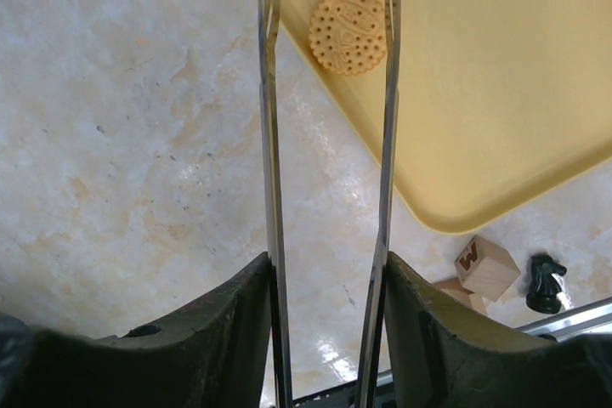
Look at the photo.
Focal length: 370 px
[request] In an upside-down mirrored copy of this picture, flipped only top to bottom, which half holds the part of the yellow tray at pixel (537, 91): left or right?
[reply] right
[request] Once the photo is flipped left to right, which side of the frame holds the yellow tray at pixel (537, 91), left or right?
[reply] left
